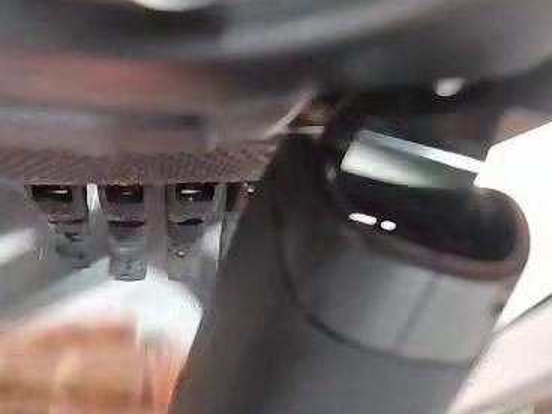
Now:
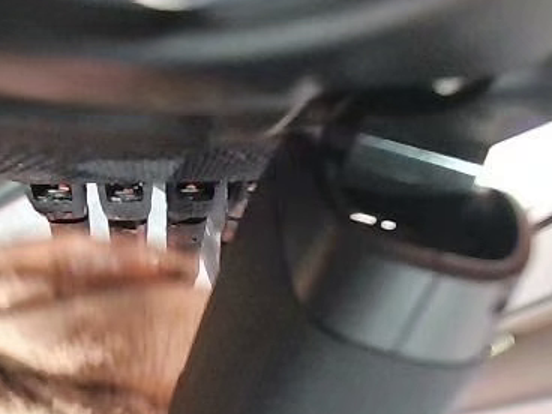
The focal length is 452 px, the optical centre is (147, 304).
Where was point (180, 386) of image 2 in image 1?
on the gripper
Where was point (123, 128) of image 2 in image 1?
on the gripper
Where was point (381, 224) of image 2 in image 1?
on the gripper
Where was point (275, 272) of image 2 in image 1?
on the gripper
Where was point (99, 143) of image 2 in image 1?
on the gripper
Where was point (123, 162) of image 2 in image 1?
on the gripper
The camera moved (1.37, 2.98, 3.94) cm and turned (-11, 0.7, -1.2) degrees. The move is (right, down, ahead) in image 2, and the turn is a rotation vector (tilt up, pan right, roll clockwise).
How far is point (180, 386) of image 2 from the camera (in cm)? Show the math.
Same point in image 1: it moves with the camera, so can't triangulate
Estimated depth ≈ 8.1 cm
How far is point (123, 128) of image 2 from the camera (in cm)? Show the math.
Same point in image 1: it moves with the camera, so can't triangulate
Estimated depth ≈ 6.0 cm
